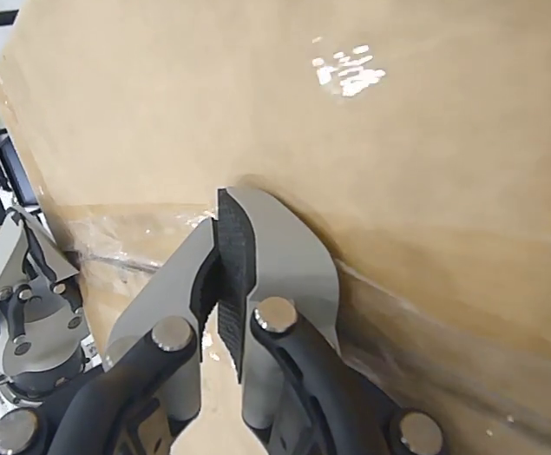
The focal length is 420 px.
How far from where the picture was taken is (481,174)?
0.082 m

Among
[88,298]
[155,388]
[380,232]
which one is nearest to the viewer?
[155,388]

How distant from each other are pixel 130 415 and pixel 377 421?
0.141 ft

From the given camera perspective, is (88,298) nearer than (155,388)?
No

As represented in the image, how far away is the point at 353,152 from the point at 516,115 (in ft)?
0.117

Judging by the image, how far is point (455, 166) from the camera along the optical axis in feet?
0.280

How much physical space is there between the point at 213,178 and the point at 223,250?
3.8cm

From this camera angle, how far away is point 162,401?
81 millimetres

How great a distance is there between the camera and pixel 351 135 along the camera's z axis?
0.326 feet

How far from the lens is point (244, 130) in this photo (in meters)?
0.125

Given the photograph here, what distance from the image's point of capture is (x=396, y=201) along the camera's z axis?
98 millimetres

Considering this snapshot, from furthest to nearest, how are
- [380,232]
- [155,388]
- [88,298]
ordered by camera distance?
1. [88,298]
2. [380,232]
3. [155,388]

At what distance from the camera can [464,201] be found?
0.087 metres

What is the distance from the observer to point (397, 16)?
8.1 cm

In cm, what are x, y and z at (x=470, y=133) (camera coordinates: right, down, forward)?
(3.7, -1.7, 8.1)

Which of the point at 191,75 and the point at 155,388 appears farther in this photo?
the point at 191,75

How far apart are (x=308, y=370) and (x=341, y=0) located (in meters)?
0.075

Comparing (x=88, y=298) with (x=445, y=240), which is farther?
(x=88, y=298)

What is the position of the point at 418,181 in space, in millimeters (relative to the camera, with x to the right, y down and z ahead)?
(30, -9, 92)

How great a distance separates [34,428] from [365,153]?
85 millimetres

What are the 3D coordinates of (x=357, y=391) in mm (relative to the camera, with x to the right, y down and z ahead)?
(14, 30, 78)

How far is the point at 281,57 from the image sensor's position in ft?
0.343
